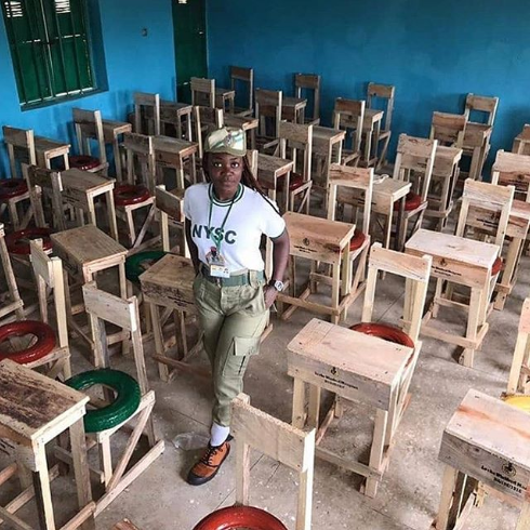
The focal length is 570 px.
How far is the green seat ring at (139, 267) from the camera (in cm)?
363.1
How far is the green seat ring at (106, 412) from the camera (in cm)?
252.7
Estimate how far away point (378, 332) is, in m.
2.971
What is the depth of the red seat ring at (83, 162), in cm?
546.1
